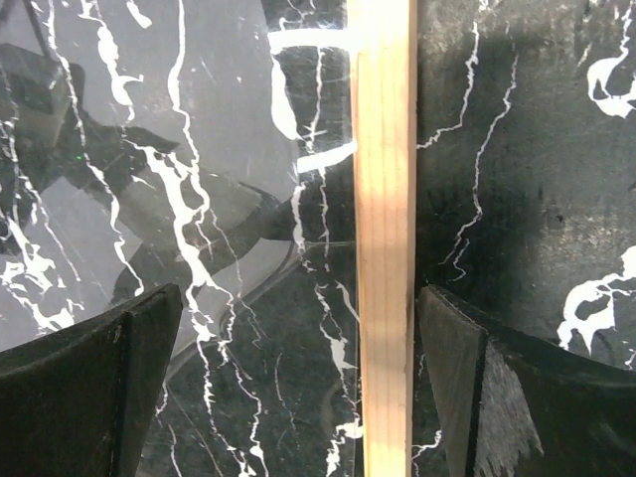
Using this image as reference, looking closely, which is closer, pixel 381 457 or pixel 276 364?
pixel 381 457

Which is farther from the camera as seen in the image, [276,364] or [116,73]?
[276,364]

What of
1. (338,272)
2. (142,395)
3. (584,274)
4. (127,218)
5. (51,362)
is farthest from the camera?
(127,218)

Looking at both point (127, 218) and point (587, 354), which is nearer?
point (587, 354)

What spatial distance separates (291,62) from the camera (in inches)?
5.74

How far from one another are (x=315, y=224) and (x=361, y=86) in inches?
2.15

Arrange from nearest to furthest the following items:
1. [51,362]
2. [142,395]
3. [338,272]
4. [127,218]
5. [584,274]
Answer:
[51,362], [142,395], [584,274], [338,272], [127,218]

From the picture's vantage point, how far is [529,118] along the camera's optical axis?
129 mm

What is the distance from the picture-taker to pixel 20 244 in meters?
0.22

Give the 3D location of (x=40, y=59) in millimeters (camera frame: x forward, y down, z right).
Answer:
(177, -74, -114)

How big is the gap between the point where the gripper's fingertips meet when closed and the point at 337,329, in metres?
0.04

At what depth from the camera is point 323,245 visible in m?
0.17

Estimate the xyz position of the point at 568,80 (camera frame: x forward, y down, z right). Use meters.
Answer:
(0.123, -0.045, 0.072)

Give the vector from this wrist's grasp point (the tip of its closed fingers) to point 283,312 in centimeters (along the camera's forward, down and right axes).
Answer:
(3.2, 1.2, -0.7)

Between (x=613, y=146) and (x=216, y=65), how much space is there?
0.13m

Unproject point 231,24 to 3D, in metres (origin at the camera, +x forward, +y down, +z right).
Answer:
(0.148, -0.073, -0.030)

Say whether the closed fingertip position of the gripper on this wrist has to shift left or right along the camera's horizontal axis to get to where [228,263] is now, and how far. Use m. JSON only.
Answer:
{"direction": "left", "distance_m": 0.031}

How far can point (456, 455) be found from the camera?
11.0 cm

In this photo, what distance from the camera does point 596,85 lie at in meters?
0.12

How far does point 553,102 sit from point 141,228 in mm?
164

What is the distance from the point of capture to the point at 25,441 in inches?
2.72

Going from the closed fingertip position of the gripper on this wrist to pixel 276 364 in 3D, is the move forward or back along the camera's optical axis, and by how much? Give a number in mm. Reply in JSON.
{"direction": "forward", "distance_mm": 42}

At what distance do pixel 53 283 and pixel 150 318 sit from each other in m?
0.13

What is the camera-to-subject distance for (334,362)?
0.594ft

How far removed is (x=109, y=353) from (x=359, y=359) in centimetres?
10.5

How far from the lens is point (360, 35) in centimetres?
12.3

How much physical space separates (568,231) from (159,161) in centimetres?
15.2
